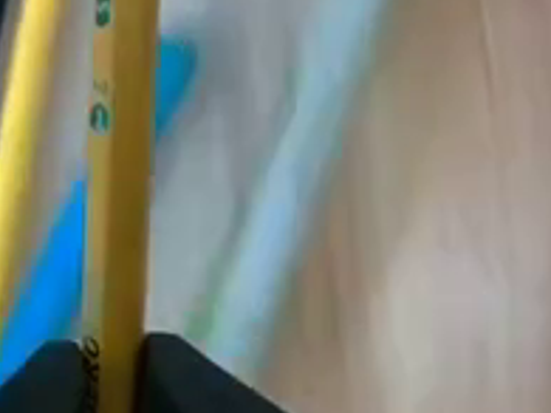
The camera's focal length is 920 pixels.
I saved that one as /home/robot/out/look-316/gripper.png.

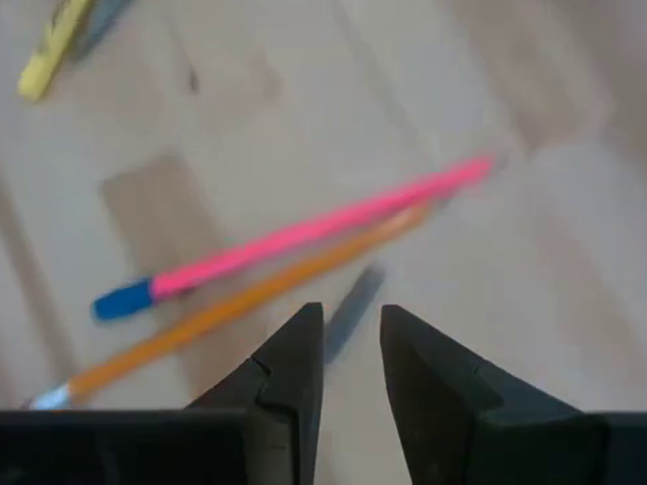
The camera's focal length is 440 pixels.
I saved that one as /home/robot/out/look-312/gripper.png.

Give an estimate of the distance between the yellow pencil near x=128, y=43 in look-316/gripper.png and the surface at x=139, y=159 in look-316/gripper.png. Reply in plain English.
~1.2 cm

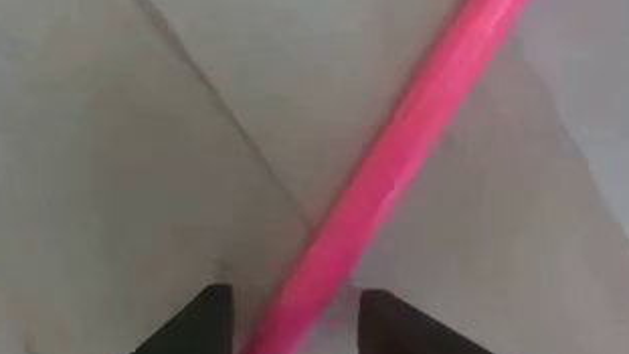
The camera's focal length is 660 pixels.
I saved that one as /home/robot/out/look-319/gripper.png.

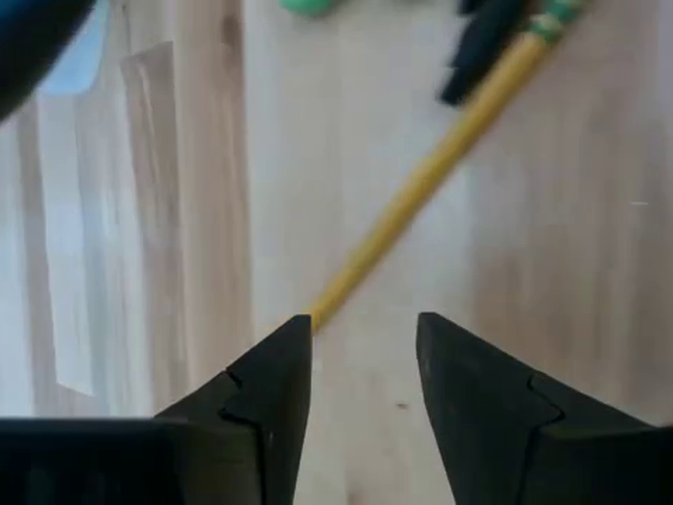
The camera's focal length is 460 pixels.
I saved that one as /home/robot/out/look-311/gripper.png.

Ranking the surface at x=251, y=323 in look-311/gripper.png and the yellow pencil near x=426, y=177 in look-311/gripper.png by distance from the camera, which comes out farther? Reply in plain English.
The surface at x=251, y=323 in look-311/gripper.png is more distant.

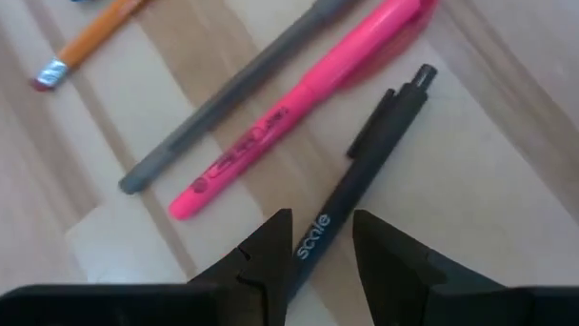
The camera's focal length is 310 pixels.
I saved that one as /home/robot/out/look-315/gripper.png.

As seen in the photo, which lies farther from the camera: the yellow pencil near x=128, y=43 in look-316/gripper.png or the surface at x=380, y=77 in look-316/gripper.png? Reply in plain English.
My answer is the surface at x=380, y=77 in look-316/gripper.png.

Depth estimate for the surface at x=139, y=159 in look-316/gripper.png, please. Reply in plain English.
The surface at x=139, y=159 in look-316/gripper.png sits about 9.4 cm away.

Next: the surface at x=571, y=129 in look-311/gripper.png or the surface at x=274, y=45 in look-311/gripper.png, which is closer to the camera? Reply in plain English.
The surface at x=571, y=129 in look-311/gripper.png.

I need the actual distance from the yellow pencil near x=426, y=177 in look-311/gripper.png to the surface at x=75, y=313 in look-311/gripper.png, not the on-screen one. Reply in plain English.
Roughly 23.9 cm.

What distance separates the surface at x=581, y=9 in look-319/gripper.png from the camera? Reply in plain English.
I'd say 10.9 cm.

